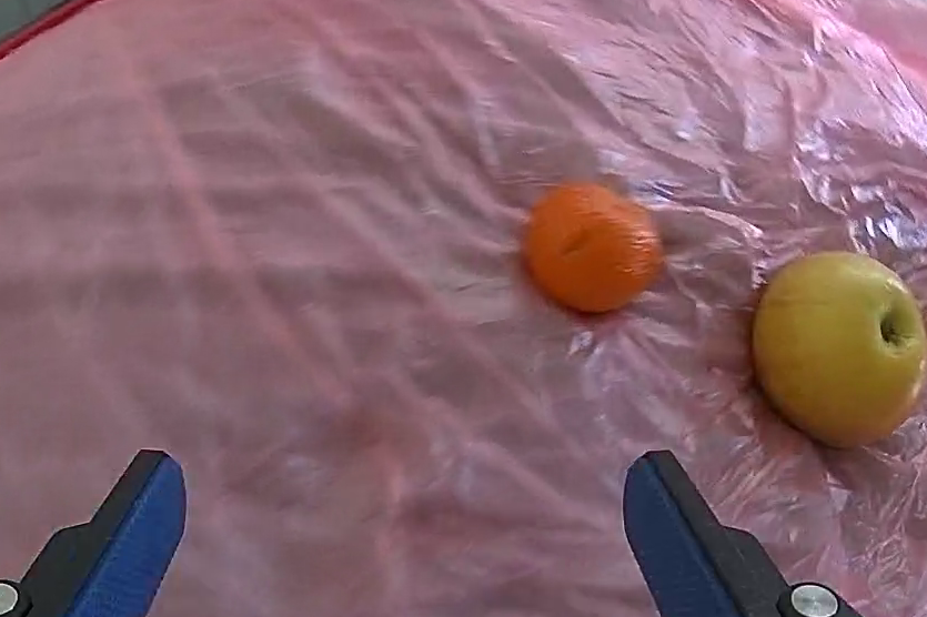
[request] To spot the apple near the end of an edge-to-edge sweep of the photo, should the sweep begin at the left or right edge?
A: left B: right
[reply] A
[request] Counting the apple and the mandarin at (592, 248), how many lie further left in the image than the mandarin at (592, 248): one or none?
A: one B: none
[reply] B
